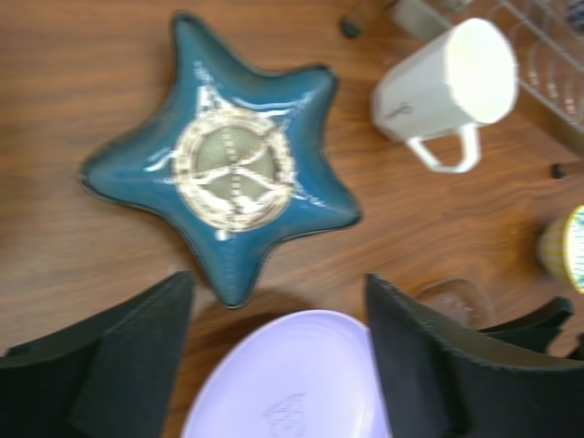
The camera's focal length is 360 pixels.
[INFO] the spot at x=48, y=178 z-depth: 253mm
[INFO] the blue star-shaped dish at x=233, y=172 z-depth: 302mm
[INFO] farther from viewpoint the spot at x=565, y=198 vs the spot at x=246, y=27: the spot at x=565, y=198
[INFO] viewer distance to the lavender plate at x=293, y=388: 298mm
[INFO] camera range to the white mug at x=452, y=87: 270mm
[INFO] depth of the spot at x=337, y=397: 322mm
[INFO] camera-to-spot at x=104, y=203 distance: 267mm
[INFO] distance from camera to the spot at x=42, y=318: 248mm
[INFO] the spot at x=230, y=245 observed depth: 292mm
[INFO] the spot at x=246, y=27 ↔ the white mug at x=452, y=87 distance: 187mm
